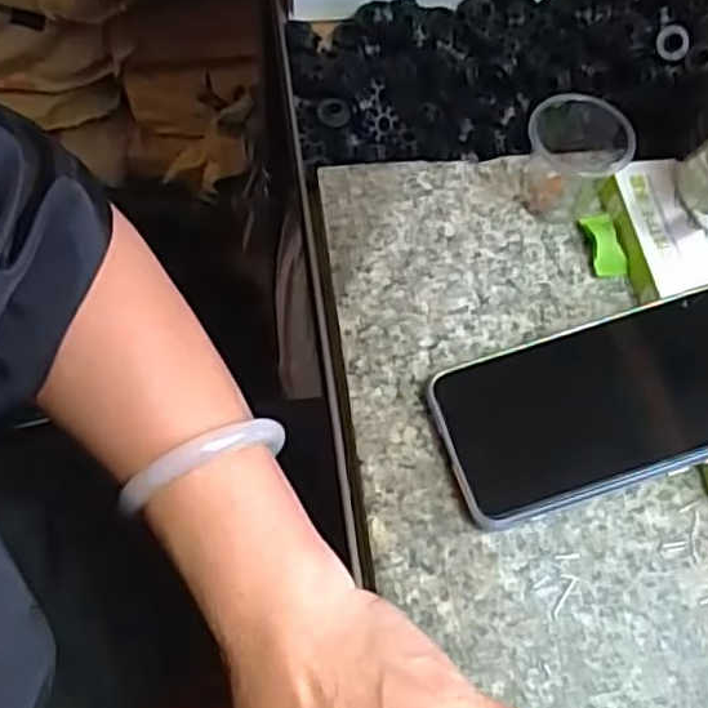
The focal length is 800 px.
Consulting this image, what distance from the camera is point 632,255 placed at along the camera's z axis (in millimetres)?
401

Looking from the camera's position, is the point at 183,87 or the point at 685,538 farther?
the point at 183,87

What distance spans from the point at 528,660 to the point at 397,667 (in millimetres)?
61

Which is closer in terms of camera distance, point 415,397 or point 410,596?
point 410,596

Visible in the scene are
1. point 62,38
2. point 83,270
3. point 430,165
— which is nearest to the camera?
point 83,270

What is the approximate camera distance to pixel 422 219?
40.8 cm

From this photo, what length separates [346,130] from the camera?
1.447 feet

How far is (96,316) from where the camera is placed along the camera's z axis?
29.9 cm

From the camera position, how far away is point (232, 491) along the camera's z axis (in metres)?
0.293

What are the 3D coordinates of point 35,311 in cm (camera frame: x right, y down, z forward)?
(-11.8, -1.6, 29.7)

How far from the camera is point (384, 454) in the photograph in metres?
0.344

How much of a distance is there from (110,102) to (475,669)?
1.161 m

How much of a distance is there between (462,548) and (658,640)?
0.085 metres

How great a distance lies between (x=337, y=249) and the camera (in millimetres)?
397

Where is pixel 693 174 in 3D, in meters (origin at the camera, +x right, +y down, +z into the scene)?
(0.170, -0.090, 0.399)

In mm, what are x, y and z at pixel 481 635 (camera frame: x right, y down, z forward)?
(50, 111, 310)

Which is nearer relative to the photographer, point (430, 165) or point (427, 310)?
point (427, 310)

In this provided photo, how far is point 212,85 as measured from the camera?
125.0 cm

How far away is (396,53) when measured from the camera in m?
0.461

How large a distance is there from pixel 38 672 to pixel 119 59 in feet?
3.459

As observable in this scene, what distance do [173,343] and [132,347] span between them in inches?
0.62

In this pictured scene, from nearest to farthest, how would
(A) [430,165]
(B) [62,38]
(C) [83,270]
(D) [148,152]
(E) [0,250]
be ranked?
(E) [0,250] → (C) [83,270] → (A) [430,165] → (B) [62,38] → (D) [148,152]

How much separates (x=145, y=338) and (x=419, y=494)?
0.428 feet
